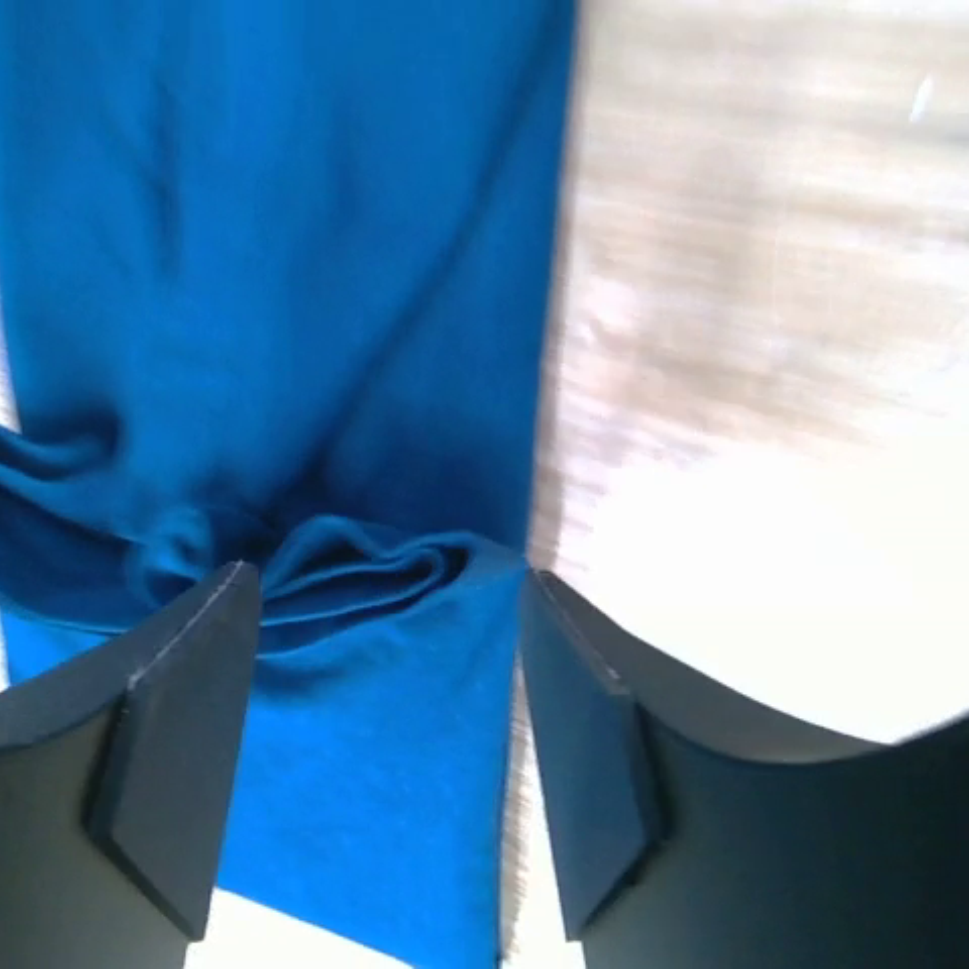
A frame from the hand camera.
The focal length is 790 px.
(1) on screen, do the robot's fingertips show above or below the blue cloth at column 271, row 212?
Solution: below
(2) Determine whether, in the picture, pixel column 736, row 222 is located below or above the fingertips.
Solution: above
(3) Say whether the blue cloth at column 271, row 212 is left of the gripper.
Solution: yes
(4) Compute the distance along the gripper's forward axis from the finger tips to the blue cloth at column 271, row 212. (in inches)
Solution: 3.7 inches
